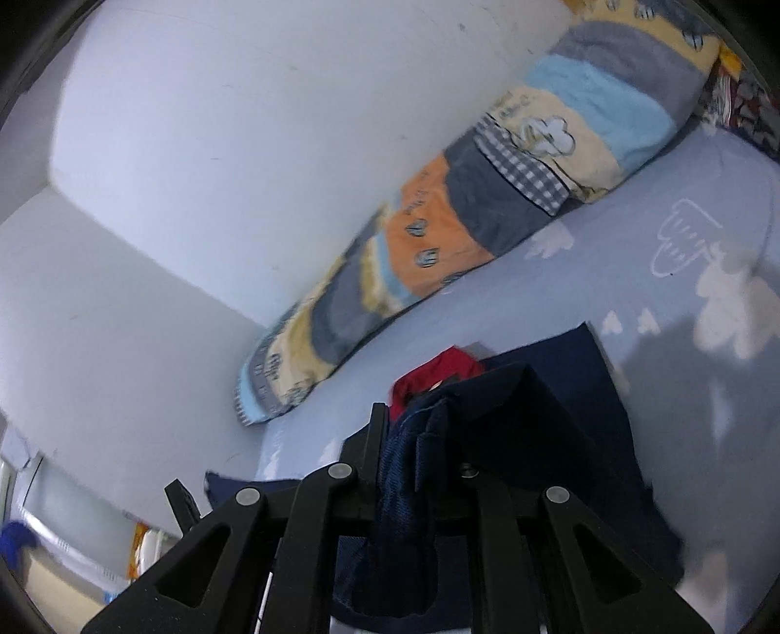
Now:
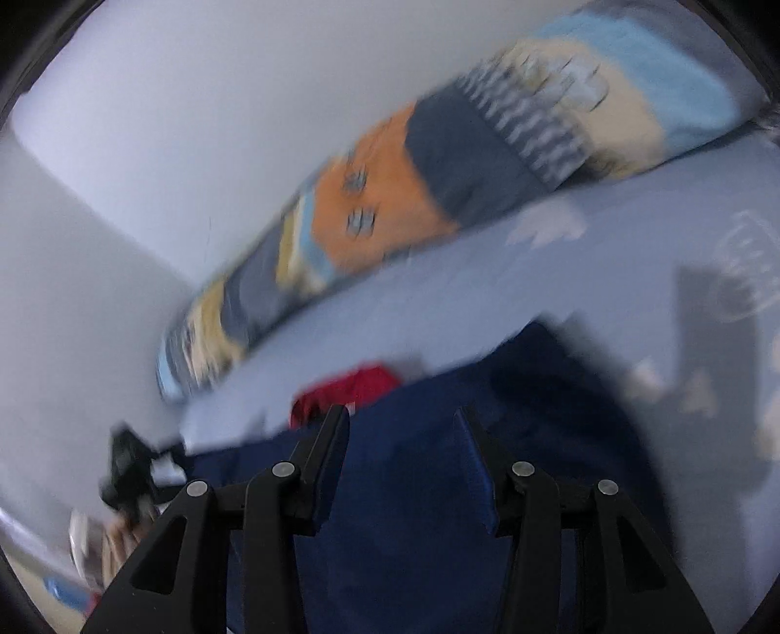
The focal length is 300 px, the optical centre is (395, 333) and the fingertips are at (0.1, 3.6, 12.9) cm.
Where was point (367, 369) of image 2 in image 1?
[446, 354]
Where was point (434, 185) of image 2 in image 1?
[473, 225]
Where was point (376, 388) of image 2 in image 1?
[455, 367]
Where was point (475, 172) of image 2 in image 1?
[499, 213]
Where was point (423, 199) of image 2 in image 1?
[467, 235]
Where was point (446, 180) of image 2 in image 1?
[481, 220]
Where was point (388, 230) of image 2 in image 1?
[447, 261]
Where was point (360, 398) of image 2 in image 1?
[443, 377]
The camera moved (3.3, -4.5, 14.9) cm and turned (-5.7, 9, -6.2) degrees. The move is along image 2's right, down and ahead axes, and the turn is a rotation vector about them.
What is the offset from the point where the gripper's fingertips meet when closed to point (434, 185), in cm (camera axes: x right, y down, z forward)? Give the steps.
In image 1: (473, 225)
Lens distortion: too large to triangulate
Estimated depth ≈ 29.5 cm
Right of the camera ≈ 4.2 cm
Down from the camera ≈ -16.1 cm
Offset = (right, down, depth) - fingertips = (4.2, -16.1, 29.5) - (0.1, 3.6, 12.9) = (4.1, -19.7, 16.6) cm
Between the fingers? no
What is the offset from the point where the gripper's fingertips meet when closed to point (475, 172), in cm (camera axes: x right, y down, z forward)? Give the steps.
In image 1: (499, 213)
Lens distortion: too large to triangulate
Estimated depth ≈ 27.0 cm
Right of the camera ≈ 8.3 cm
Down from the camera ≈ -16.6 cm
Offset = (right, down, depth) - fingertips = (8.3, -16.6, 27.0) - (0.1, 3.6, 12.9) = (8.2, -20.2, 14.1) cm
Between the fingers? no
